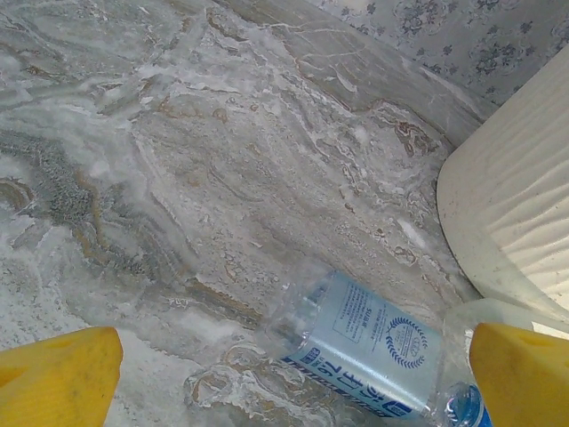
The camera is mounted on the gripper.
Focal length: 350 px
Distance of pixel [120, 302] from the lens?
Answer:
approx. 8.4 inches
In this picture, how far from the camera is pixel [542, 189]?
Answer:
approx. 9.3 inches
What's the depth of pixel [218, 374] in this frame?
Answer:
approx. 8.4 inches
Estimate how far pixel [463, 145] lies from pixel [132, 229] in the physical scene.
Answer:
approx. 12.2 inches
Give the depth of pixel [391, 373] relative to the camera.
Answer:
approx. 7.5 inches
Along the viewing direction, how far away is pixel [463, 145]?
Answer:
approx. 13.6 inches
